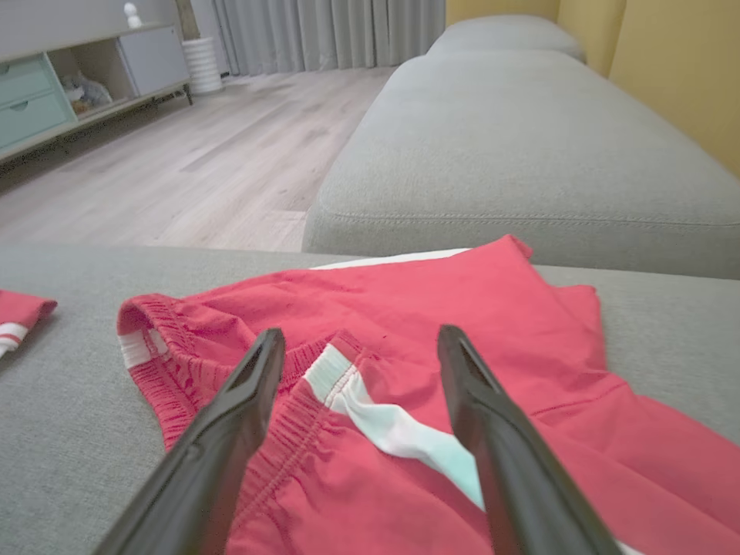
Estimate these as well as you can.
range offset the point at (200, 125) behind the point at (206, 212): 935 mm
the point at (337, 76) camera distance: 3011 mm
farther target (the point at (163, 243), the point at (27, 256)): The point at (163, 243)
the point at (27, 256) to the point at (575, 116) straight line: 760 mm
